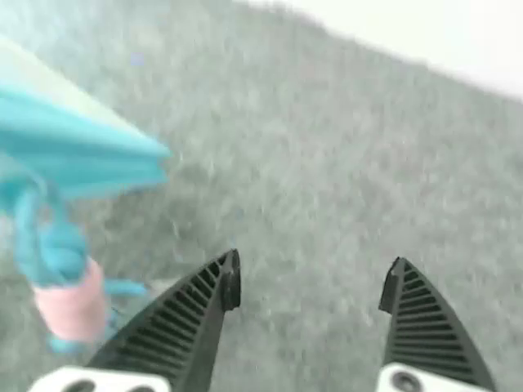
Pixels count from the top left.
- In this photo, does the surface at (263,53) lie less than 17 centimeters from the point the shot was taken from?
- no
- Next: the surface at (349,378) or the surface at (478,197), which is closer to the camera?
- the surface at (349,378)
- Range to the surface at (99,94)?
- 29.7 centimeters
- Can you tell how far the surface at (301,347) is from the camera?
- 21.0 centimeters
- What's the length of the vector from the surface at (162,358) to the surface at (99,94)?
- 27.1 centimeters
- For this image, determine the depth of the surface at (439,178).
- 28.5 centimeters
